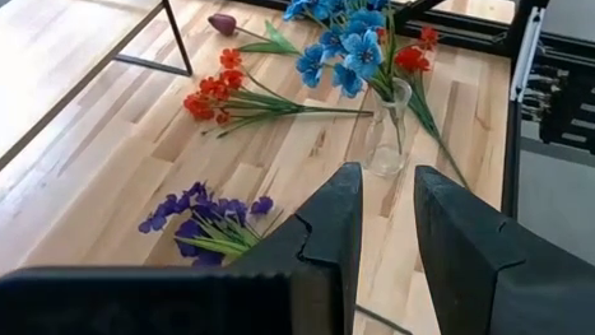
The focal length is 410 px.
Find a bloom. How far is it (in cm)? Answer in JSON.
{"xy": [229, 59], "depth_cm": 68.8}
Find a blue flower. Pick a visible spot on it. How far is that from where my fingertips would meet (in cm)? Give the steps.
Where the fingertips would meet: at (393, 186), depth ≈ 11.0 cm
Blue flower: at (362, 60), depth ≈ 32.0 cm
Ahead = object depth - fingertip depth = 32.0 - 11.0 = 21.0 cm
Right of the fingertips ≈ -0.5 cm
Down from the fingertips ≈ -6.1 cm
Distance = √(ahead² + right² + down²) = √(21.0² + (-0.5)² + (-6.1)²) = 21.9 cm
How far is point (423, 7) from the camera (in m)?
0.715
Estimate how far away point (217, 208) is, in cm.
49.8
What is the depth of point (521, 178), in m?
1.584
